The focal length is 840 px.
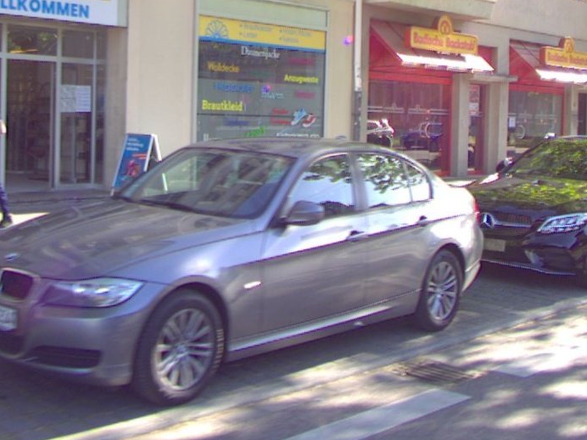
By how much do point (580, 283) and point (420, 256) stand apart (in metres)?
3.12

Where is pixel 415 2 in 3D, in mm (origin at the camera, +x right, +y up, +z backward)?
(2536, 4413, -17947)

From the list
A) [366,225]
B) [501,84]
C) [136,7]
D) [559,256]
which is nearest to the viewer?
[366,225]

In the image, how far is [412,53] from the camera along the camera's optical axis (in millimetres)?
19134

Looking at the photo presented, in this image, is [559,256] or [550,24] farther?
[550,24]

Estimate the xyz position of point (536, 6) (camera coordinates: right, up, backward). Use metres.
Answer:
(6.23, 5.37, -22.55)

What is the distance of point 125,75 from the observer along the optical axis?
1312cm

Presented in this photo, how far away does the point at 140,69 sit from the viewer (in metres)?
13.3

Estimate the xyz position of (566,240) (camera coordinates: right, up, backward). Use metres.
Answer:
(2.54, -0.16, -8.50)

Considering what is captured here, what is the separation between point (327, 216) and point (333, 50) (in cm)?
1168

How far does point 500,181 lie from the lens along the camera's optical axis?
935cm

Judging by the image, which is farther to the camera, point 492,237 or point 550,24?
point 550,24

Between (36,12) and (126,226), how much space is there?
7848 millimetres

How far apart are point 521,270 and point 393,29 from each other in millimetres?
9604

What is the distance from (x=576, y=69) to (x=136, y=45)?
45.3 ft

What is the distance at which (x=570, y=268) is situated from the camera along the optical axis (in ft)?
28.4

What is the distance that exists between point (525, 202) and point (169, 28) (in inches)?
276

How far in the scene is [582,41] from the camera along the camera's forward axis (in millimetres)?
24691

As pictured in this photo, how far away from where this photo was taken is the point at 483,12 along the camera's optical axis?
1975cm

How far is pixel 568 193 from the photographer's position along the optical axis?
899 centimetres

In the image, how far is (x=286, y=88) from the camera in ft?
52.0

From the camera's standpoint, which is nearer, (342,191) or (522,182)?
(342,191)

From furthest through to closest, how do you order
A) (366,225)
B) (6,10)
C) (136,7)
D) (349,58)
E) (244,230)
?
1. (349,58)
2. (136,7)
3. (6,10)
4. (366,225)
5. (244,230)
